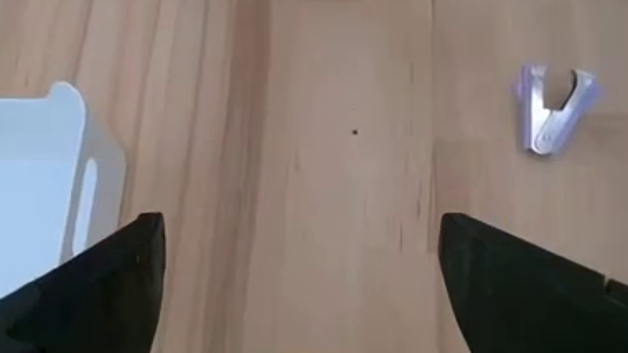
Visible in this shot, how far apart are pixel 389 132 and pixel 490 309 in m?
0.267

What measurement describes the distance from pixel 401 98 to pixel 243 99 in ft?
0.351

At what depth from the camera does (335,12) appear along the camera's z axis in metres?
0.379

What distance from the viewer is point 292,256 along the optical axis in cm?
33.7

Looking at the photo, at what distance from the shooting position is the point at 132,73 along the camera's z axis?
37.8 cm

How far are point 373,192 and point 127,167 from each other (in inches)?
6.58

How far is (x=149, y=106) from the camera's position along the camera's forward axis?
0.370 m

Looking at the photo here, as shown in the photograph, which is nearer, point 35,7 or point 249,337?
point 249,337

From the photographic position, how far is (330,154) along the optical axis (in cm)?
35.3

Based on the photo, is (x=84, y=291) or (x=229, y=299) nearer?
(x=84, y=291)

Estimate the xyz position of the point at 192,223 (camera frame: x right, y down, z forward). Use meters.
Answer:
(-0.080, 0.031, 0.347)

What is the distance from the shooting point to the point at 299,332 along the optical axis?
1.070ft

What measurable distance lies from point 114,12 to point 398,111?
0.227 m

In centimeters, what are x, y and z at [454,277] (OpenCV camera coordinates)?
(2.6, 1.9, 10.6)

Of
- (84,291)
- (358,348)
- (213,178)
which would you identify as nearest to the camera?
(84,291)

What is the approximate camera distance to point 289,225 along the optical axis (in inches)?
13.49

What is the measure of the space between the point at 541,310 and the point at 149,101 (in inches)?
13.21

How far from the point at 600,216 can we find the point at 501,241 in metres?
0.277

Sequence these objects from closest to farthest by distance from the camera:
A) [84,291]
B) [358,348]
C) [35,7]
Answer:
[84,291], [358,348], [35,7]

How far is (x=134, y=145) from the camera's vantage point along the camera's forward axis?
0.363 m

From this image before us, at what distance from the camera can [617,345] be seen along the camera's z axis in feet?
0.217

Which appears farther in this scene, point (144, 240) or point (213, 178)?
point (213, 178)

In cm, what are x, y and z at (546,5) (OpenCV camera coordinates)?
(15.6, -11.6, 37.1)
